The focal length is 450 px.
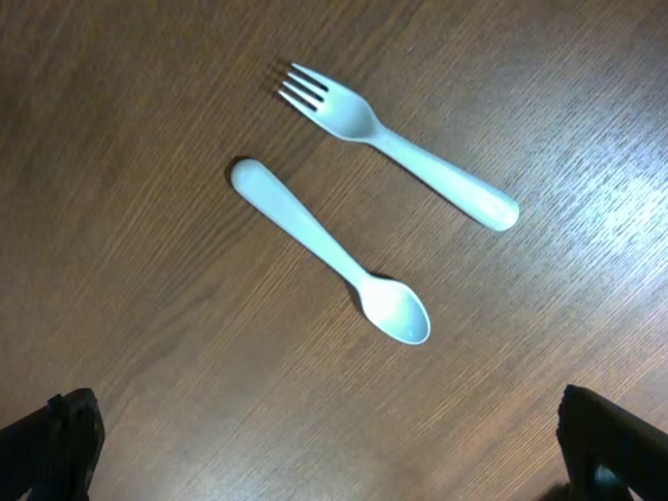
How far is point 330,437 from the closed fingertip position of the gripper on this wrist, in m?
0.263

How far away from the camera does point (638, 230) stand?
11.49 inches

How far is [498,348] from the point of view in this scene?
31.6 cm

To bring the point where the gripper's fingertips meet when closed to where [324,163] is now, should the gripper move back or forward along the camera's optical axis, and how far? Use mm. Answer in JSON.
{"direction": "forward", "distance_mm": 172}

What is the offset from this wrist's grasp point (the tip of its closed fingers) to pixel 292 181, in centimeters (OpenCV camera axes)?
(-2.1, -7.6, 17.4)

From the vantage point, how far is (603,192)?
28.2cm

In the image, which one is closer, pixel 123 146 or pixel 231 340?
pixel 123 146

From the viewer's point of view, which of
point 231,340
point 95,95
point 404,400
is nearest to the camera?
point 95,95

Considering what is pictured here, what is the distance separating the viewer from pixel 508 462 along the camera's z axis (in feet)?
1.156

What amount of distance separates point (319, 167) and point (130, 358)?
0.605 feet

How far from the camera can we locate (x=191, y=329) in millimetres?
300

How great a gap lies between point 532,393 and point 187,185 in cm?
27.9

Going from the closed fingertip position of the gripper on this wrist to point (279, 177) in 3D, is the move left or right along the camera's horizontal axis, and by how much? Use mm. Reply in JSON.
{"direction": "left", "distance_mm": 29}

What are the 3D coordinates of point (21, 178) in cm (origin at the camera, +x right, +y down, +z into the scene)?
(-18.7, -4.3, 26.1)

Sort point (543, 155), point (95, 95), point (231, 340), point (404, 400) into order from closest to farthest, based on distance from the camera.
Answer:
1. point (95, 95)
2. point (543, 155)
3. point (231, 340)
4. point (404, 400)

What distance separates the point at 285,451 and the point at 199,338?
0.113 m

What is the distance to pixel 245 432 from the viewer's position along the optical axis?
1.085 ft

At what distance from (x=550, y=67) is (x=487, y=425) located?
0.810 feet

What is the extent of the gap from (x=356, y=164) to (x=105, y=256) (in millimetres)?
168

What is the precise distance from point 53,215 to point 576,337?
353 millimetres

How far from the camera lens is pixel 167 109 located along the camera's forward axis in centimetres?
25.2

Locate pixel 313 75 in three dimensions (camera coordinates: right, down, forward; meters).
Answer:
(-0.011, -0.095, 0.245)

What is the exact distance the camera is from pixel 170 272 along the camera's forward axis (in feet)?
0.936

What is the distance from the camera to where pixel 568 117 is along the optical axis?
0.870 feet

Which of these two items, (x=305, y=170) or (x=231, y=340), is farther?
(x=231, y=340)

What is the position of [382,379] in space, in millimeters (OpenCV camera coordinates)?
(34, 91, 320)
